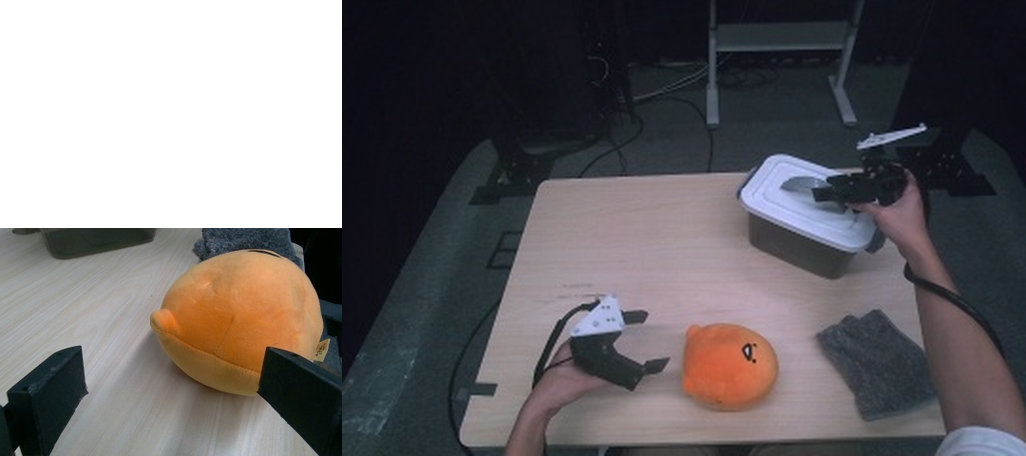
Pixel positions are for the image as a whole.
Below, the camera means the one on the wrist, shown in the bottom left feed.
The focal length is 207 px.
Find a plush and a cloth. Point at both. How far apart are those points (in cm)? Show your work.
Plush: at (242, 323), depth ≈ 13.3 cm
Cloth: at (242, 240), depth ≈ 34.7 cm
Gap in the image plane ≈ 18.7 cm
Depth gap = 34.7 − 13.3 = 21.4 cm
Distance = √(gap in the image plane² + depth gap²) = √(18.7² + 21.4²) = 28.4 cm
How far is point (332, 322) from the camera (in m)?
1.265
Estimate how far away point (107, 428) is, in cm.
16.7
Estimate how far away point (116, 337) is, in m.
0.232
